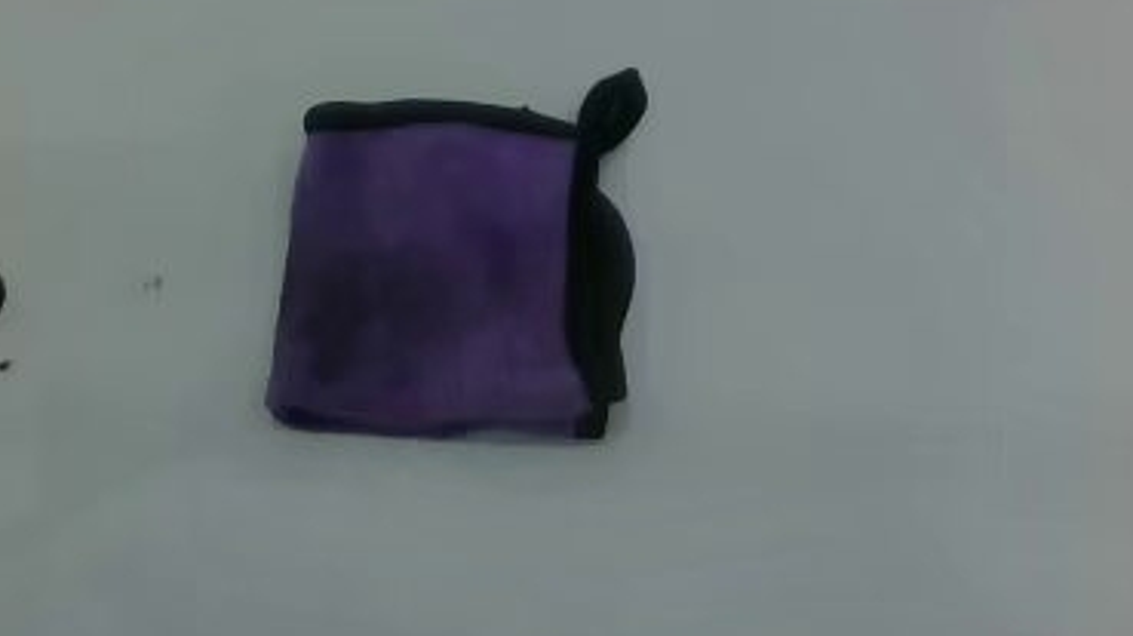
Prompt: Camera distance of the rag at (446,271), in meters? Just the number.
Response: 0.586

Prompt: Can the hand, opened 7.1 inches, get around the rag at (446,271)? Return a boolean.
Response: true

